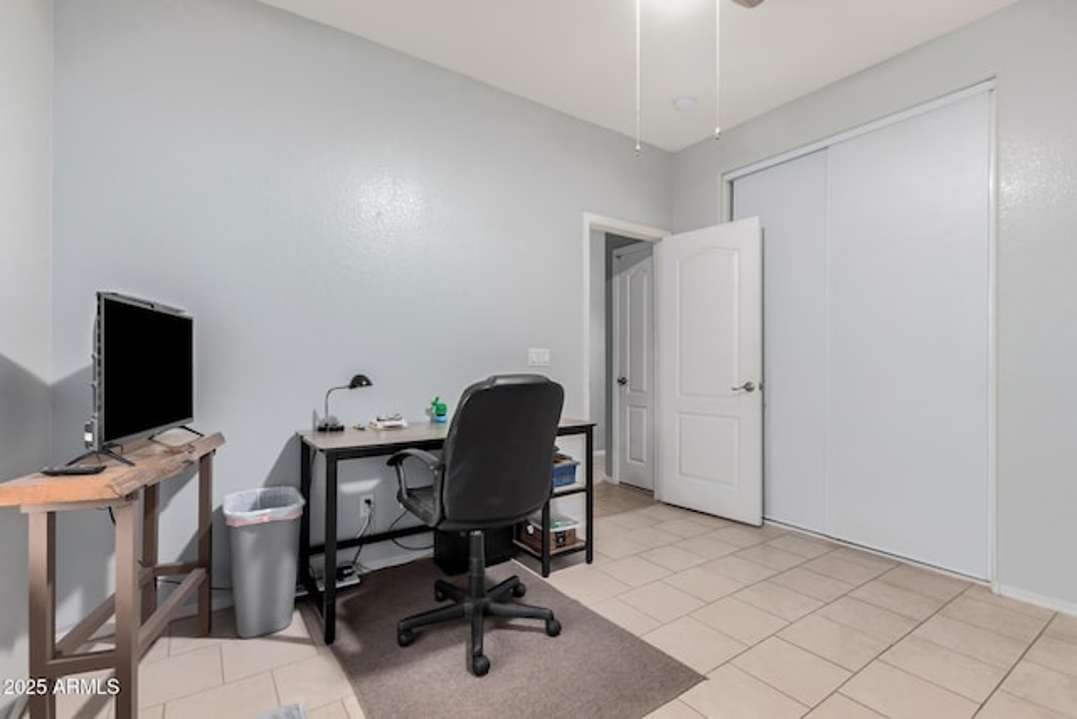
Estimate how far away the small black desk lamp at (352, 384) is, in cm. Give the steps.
Edges: (359, 373), (320, 431)
Actual size: about 35.8 cm
Apparent size = sqrt((359 - 320)^2 + (431 - 373)^2) = 70 px
Focal length: about 500 px
Distance from the camera = focal length * actual size / apparent size = 500 * 35.8 / 70 = 255.7 cm
